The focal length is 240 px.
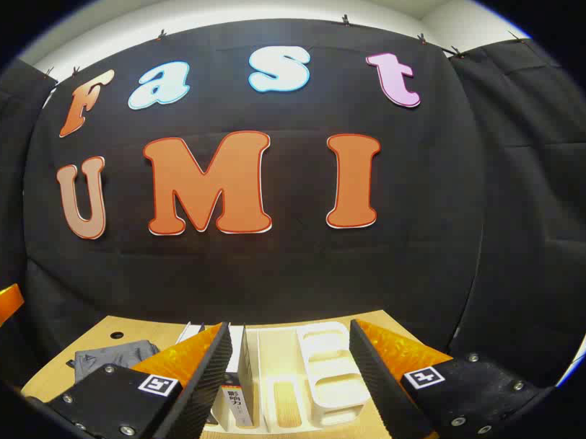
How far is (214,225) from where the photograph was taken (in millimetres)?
616

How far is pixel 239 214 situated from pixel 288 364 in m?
0.46

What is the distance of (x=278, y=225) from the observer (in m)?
0.64

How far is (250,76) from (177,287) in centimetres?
76.8

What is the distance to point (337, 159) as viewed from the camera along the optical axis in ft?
2.02

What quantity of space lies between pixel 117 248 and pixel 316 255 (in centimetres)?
63.4

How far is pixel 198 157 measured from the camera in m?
0.56

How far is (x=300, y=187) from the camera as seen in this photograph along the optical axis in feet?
2.04

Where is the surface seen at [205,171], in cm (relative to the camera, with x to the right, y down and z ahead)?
(-23.0, -14.7, 57.2)

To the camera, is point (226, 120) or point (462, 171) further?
point (462, 171)

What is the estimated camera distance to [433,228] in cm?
71.8

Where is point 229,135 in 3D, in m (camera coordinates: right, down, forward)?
(-0.162, -0.253, 0.558)

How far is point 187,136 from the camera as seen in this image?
0.55m

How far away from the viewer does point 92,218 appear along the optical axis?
53.9 centimetres

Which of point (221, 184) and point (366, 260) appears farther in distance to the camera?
point (366, 260)

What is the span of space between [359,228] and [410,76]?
668 millimetres

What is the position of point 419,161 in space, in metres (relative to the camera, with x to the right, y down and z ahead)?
(0.414, -0.219, 0.658)

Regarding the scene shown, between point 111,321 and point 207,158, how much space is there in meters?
0.79

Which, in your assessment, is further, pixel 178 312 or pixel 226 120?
pixel 178 312

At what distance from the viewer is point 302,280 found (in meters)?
0.69

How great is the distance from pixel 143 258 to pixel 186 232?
0.619 ft
